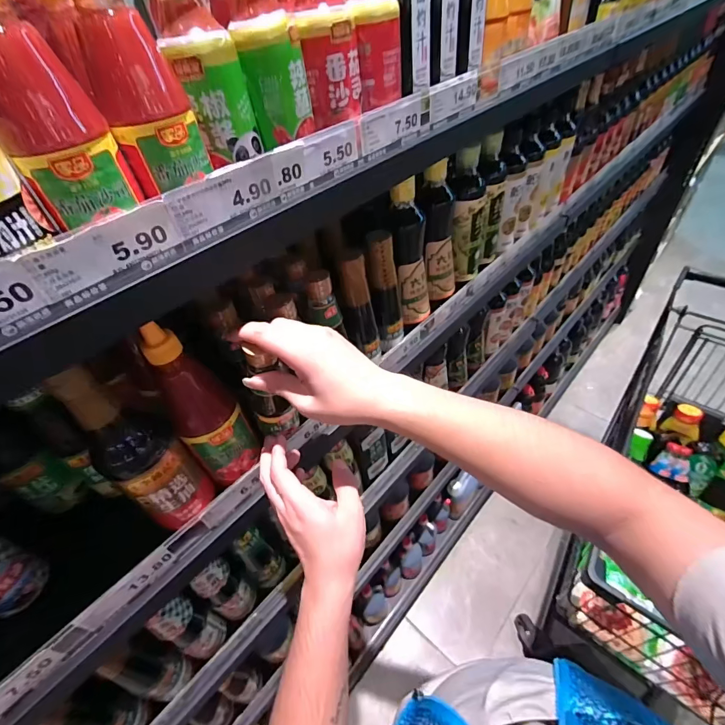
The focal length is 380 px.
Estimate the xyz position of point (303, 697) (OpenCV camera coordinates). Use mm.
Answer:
(-52, 294, 336)

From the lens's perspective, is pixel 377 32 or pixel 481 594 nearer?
pixel 377 32

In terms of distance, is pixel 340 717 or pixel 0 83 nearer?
pixel 0 83

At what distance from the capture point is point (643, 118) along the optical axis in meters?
1.056

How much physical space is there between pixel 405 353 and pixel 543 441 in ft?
1.000

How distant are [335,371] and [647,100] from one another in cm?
124.9

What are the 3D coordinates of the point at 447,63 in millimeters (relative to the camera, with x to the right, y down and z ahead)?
(93, -329, 422)

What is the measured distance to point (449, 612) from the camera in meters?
1.301

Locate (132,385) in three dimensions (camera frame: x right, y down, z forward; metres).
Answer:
(-0.279, 0.028, 0.463)

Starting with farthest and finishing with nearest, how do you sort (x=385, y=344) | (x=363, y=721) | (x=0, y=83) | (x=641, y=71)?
(x=363, y=721)
(x=641, y=71)
(x=385, y=344)
(x=0, y=83)

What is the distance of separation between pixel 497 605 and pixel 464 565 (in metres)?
0.157

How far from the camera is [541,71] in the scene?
528 mm

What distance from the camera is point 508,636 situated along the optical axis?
1255 millimetres

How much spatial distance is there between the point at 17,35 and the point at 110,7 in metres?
0.052

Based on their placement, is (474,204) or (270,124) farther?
(474,204)

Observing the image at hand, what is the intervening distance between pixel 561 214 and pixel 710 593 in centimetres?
83.4

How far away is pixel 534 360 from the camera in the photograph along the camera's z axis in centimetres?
136.7

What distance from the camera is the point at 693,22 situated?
1.062 meters

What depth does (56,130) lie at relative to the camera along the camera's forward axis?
0.718 feet

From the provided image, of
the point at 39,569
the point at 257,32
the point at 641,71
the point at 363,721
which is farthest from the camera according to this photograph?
the point at 363,721

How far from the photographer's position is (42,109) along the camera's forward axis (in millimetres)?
212

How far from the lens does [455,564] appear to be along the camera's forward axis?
1.441m

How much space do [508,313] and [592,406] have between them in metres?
1.256
